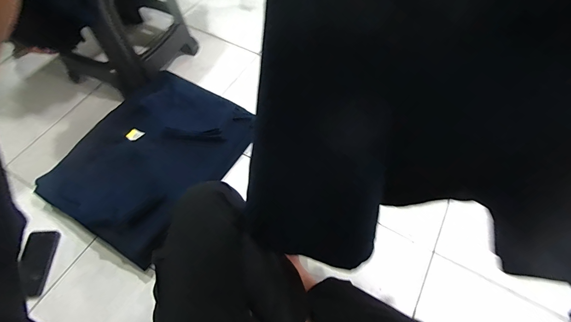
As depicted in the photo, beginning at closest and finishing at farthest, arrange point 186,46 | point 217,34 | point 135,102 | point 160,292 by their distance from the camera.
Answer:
point 160,292 → point 135,102 → point 186,46 → point 217,34

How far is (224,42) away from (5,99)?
73.2cm

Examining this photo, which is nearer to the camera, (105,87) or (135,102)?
(135,102)

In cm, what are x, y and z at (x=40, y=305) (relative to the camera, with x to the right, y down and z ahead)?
(-57.6, 33.8, 71.2)

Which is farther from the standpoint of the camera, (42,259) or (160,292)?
(42,259)

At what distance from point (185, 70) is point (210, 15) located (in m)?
0.322

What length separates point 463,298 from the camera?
706 millimetres

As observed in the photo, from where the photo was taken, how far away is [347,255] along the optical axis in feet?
2.115

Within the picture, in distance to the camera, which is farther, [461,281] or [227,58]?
[227,58]

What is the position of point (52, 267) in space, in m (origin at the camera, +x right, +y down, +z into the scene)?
(-0.579, 0.264, 0.752)

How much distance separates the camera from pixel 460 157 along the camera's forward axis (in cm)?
51.3

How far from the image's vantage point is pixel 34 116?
941mm

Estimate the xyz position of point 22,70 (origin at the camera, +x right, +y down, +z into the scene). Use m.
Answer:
(-0.888, -0.306, 1.024)

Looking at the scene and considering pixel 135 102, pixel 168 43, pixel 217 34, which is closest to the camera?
pixel 135 102

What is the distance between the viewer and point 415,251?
0.768 m

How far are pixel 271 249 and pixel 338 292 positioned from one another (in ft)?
0.610

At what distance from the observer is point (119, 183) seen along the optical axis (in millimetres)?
755

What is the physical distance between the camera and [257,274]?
608 mm

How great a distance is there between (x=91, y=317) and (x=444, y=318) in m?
0.822

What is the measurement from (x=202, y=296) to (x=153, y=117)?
496 mm

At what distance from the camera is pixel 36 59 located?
3.469 ft

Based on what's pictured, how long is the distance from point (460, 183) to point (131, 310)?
29.49 inches

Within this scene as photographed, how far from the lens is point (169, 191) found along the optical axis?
0.742m
